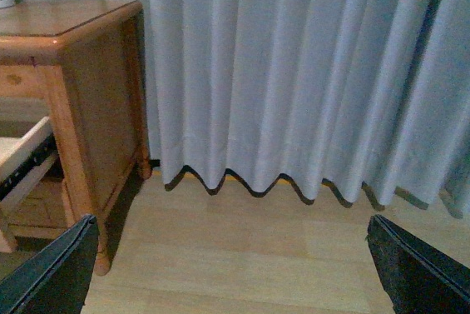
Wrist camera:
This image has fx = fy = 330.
What side-to-side motion aligns the claw with the drawer @ (7, 157) (mm)? No need to be exact. Format: JSON Use signs: + is right.
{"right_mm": -278}
How far away along the pointing direction is the drawer @ (7, 157) from the gripper fingertips (mm)? No need to be exact. Format: JSON
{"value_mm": 310}
